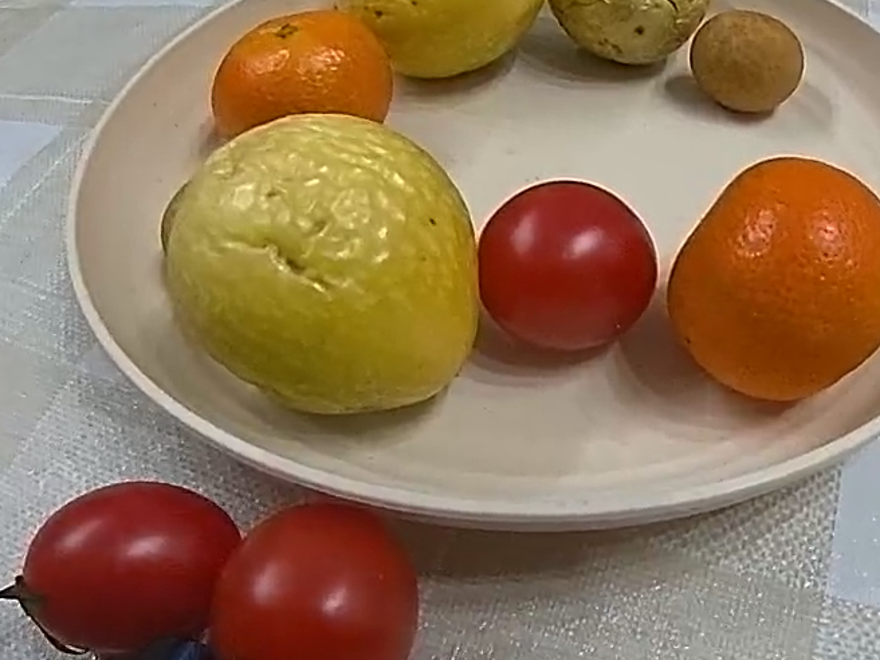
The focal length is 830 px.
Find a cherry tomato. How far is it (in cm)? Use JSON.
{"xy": [561, 255], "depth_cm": 14.0}
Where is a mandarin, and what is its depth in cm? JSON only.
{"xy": [792, 279], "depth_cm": 12.8}
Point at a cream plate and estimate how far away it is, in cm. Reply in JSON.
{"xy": [620, 436], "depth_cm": 14.9}
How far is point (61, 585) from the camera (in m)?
0.103
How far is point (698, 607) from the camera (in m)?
0.132
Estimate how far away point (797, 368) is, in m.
0.135
